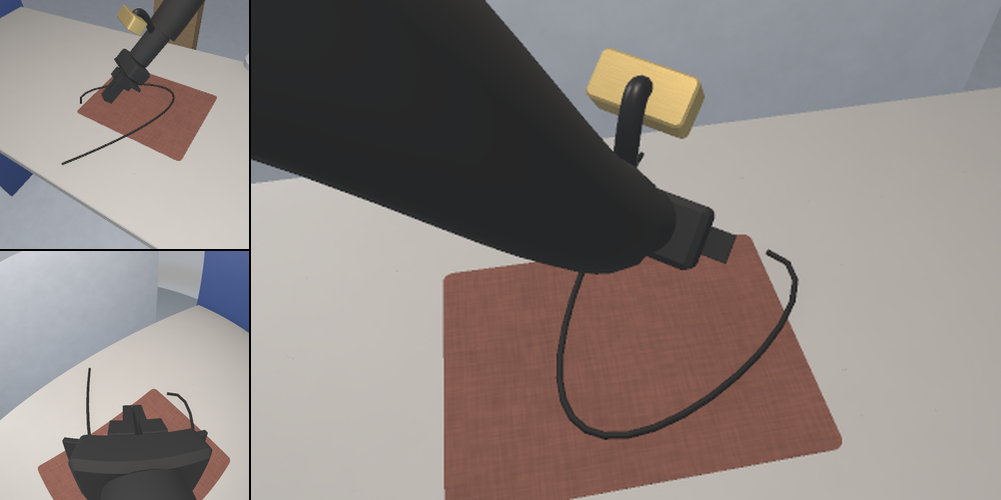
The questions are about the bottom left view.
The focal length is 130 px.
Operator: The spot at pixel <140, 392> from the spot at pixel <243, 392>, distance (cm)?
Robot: 26.4 centimeters.
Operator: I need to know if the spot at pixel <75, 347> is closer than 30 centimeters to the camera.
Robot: Nope.
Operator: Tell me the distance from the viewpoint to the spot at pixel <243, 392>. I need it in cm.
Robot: 21.0 centimeters.
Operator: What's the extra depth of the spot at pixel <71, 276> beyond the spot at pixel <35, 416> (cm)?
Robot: 16.0 centimeters.
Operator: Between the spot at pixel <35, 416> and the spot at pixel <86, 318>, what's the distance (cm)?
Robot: 50.0 centimeters.
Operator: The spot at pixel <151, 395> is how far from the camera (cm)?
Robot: 23.2 centimeters.
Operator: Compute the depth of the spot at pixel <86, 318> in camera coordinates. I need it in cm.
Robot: 55.3 centimeters.
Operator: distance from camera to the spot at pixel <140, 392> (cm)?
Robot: 23.7 centimeters.
